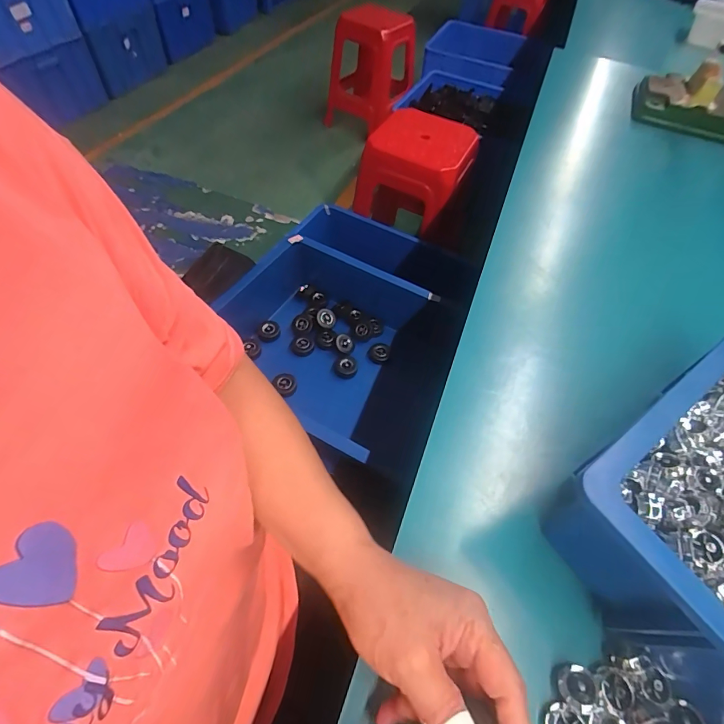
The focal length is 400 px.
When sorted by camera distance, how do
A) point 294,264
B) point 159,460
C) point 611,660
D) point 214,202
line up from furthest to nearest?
point 214,202 → point 294,264 → point 611,660 → point 159,460

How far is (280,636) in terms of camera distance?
1.343 ft

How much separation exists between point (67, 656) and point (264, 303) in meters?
0.59

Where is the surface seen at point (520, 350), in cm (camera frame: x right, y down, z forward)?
(17.1, -1.4, 42.5)

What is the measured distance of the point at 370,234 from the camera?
3.953ft

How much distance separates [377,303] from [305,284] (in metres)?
0.14

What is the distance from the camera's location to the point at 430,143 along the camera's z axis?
3.671 feet

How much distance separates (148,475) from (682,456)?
0.39m

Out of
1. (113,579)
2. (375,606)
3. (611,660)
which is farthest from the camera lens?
(611,660)

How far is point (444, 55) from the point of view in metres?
1.98

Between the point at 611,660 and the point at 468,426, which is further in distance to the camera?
the point at 468,426

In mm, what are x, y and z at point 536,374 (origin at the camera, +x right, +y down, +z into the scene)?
(181, 12, 409)

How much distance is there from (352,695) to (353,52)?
2.78m

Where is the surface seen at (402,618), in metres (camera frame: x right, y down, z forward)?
(0.022, 0.137, 0.220)

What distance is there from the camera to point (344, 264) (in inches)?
27.15

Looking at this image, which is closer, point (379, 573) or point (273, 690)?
point (379, 573)

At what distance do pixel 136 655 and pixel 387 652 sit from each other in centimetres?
11.7

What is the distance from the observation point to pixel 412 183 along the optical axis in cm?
109.2

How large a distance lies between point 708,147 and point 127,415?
112.6 centimetres

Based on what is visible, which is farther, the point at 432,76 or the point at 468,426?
the point at 432,76

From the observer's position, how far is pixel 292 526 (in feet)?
0.89

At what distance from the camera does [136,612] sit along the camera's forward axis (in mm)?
180

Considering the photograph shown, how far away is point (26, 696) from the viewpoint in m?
0.15
